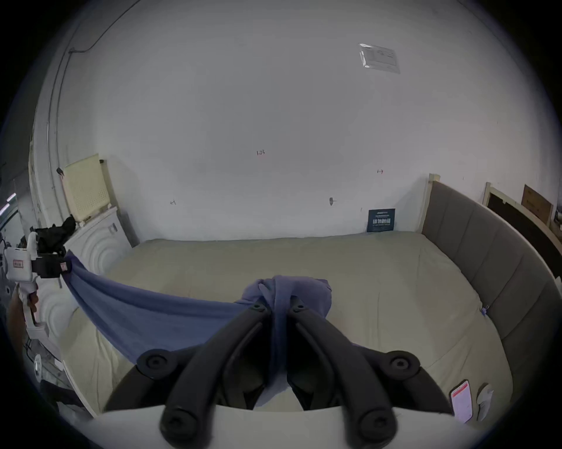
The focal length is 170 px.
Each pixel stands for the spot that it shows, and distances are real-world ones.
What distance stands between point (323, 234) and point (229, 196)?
57.5cm

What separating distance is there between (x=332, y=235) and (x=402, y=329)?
0.65 meters

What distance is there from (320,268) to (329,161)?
509 mm

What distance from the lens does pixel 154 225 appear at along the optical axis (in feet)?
3.42

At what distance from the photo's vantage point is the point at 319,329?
0.07 metres

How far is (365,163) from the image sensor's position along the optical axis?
29.05 inches

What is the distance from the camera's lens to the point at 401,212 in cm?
83.0

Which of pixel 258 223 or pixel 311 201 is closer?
pixel 311 201

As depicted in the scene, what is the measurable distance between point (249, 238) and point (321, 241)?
429mm

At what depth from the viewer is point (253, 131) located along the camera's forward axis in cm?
71.9

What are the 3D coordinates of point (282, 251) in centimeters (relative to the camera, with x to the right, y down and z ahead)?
(0.9, 13.1, 81.1)

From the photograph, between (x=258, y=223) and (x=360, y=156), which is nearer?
(x=360, y=156)

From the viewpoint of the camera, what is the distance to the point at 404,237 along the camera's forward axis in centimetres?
74.9

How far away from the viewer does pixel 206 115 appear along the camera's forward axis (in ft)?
2.24

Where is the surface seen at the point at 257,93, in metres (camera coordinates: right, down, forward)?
(-0.113, -0.626, 0.625)

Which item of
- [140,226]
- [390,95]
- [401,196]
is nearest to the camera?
[390,95]

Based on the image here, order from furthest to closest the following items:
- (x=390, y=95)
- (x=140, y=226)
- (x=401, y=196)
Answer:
(x=140, y=226) → (x=401, y=196) → (x=390, y=95)

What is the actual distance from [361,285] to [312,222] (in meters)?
0.46

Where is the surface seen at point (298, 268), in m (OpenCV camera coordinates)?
(0.072, 0.186, 0.687)

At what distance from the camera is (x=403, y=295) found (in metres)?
0.45

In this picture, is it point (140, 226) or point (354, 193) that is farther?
point (140, 226)

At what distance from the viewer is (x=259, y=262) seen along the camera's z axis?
0.75 metres

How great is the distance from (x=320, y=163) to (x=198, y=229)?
84.2cm
